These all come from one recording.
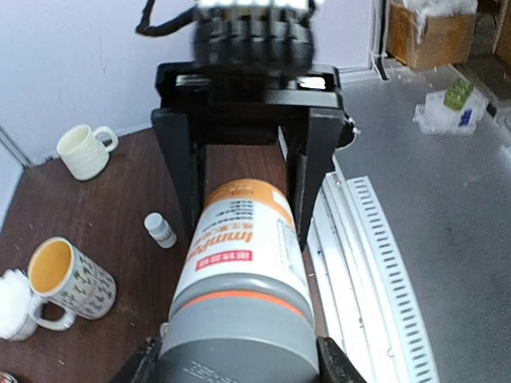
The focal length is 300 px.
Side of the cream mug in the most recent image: left.
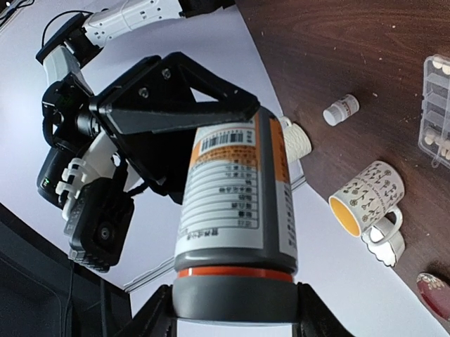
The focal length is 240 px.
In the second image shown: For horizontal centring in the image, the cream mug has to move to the left.
